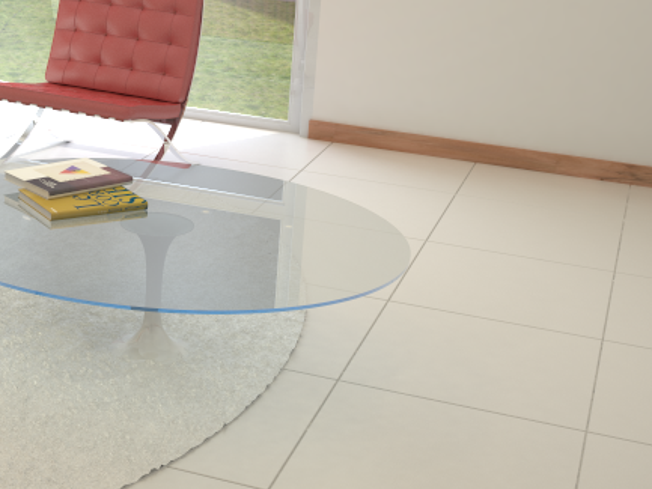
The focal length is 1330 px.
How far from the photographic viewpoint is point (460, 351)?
4321 millimetres

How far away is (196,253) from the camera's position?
12.3ft

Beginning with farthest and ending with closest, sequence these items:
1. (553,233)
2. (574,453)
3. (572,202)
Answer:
(572,202), (553,233), (574,453)

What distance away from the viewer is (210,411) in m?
3.73

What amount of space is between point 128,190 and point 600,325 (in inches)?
64.6

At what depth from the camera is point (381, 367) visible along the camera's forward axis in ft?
13.6

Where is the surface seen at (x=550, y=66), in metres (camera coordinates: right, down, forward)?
(1.03, -0.82, 6.28)

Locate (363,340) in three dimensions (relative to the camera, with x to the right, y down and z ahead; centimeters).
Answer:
(11, 30, 434)

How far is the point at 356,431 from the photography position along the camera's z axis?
3.73 metres

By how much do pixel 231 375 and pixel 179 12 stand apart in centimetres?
230

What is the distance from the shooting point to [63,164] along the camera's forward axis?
4.27 m

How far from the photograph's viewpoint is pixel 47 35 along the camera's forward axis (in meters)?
6.95

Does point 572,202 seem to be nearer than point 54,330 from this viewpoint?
No

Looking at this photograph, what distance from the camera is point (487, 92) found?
6.39 metres

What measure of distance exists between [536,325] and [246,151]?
217 centimetres

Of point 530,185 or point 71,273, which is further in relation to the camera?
point 530,185

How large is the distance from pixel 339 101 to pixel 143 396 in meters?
3.07

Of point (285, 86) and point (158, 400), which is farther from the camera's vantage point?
point (285, 86)

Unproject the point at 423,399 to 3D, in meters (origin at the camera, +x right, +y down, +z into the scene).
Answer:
(0.27, 0.43, 3.96)

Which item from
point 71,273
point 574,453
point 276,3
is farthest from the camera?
point 276,3

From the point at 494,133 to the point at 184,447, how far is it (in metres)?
3.30

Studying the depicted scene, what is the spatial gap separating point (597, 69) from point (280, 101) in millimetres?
1540

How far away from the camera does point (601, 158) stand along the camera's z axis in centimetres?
635
